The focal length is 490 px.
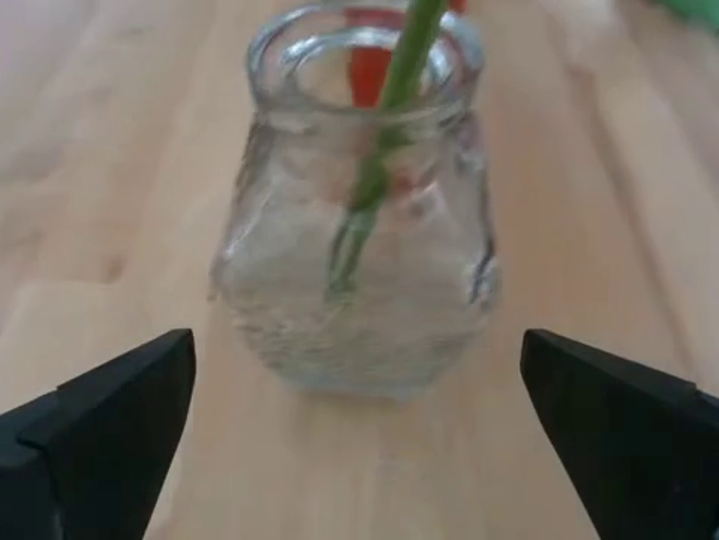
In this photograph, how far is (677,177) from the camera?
0.260m

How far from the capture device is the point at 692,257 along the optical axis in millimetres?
231

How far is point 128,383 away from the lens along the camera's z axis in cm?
7.5

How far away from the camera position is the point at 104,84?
0.315 meters

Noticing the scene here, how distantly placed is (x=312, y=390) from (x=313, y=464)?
0.028 metres

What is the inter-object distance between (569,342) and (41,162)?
11.65 inches

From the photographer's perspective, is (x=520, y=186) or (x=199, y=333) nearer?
(x=199, y=333)

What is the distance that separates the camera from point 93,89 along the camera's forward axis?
31.3cm

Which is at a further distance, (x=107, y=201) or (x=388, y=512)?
(x=107, y=201)

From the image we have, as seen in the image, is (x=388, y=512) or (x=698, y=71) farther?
(x=698, y=71)

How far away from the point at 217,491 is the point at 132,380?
112 mm

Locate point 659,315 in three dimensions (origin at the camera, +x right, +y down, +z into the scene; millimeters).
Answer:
(125, 19, 213)

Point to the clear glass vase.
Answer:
(351, 225)

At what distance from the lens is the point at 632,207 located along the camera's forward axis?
0.813ft

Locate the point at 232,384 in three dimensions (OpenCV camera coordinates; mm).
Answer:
(-52, 47, 193)

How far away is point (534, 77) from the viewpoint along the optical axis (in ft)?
1.025

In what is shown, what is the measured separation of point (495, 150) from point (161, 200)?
0.183m

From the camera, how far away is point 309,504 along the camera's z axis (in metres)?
0.168
